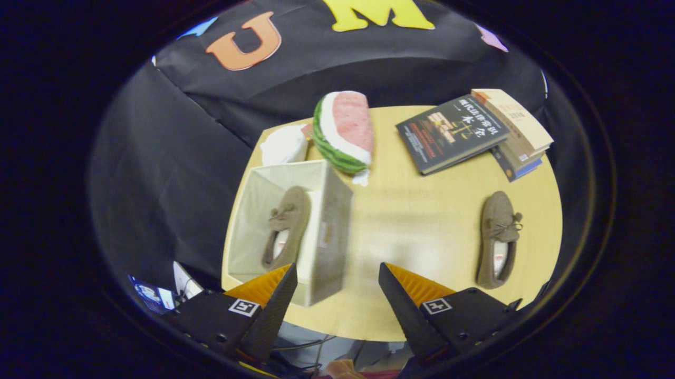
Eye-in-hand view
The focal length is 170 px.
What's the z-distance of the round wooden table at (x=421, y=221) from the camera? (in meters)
0.341 m

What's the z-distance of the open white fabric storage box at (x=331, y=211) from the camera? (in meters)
0.290 m

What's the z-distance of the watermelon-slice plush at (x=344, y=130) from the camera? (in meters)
0.362 m

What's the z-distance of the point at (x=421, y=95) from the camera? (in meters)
0.519 m

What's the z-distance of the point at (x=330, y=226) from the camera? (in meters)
0.285 m

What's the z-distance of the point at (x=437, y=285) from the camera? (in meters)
0.087 m

